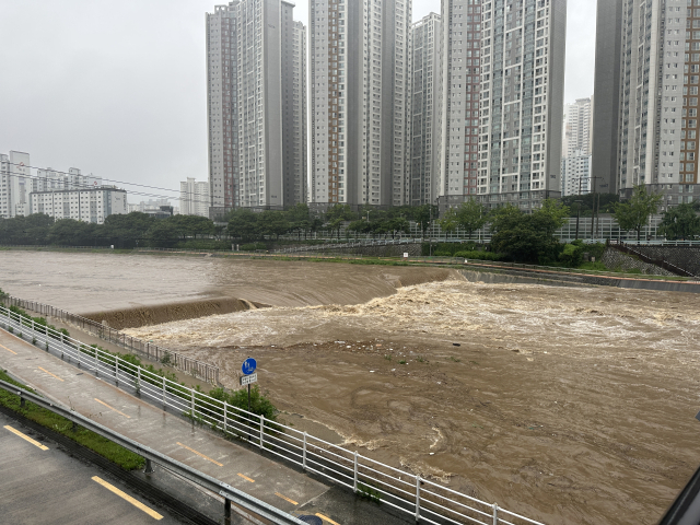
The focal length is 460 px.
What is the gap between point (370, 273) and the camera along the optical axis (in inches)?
2359

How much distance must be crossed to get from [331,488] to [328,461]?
702 millimetres

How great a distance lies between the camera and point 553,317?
35.9 metres

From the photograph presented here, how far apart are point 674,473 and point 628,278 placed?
149ft

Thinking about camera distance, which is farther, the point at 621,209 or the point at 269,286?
the point at 621,209

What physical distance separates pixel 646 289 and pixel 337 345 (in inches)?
1541

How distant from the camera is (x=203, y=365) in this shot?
20.8 metres

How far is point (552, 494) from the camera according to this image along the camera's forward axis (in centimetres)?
1176

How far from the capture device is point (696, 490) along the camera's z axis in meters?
3.52

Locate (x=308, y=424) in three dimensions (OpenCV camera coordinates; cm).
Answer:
(-140, 553, 1553)

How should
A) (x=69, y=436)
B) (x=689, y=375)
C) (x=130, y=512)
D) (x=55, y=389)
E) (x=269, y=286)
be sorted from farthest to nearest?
(x=269, y=286)
(x=689, y=375)
(x=55, y=389)
(x=69, y=436)
(x=130, y=512)

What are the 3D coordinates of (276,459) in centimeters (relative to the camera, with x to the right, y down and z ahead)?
(-179, 477, 1104)

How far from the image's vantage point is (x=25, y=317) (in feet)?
85.9

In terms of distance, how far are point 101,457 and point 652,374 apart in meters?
22.7

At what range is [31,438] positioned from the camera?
11805 millimetres

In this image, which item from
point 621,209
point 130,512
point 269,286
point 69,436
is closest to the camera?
point 130,512

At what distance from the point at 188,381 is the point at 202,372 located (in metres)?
1.99

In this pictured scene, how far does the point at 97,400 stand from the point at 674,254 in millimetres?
65439

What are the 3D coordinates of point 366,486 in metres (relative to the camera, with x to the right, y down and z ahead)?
(0.35, 4.65, 9.50)

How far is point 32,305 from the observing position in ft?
112

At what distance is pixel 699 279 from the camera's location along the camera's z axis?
48.7m

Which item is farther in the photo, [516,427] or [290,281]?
[290,281]
